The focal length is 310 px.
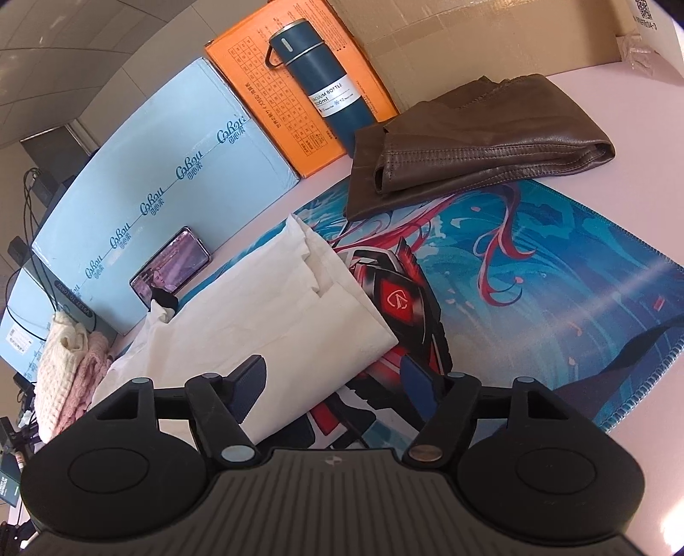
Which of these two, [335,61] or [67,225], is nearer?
[335,61]

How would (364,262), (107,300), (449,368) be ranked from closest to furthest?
(449,368) < (364,262) < (107,300)

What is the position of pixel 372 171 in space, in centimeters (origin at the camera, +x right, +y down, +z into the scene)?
(4.2, -11.5, 31.1)

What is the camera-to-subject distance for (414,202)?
264mm

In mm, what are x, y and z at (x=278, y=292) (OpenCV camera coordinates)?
(-48, 7, 292)

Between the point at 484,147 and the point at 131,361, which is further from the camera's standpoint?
the point at 131,361

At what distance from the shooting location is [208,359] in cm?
28.6

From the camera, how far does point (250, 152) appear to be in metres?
0.480

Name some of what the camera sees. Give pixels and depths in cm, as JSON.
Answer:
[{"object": "mat", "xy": [555, 278], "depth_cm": 14.4}, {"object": "folded brown leather garment", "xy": [470, 149], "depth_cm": 20.7}, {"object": "blue bottle", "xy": [324, 86], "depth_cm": 37.7}]

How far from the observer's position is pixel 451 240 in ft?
0.708

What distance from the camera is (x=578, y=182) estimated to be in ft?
0.575

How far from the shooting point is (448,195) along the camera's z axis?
255mm

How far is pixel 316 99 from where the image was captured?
397 millimetres

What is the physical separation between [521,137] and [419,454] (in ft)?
0.753

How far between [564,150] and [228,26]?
4279 mm

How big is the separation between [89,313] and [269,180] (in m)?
0.504

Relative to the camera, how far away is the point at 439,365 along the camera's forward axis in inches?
6.19

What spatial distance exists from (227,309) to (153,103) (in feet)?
1.184
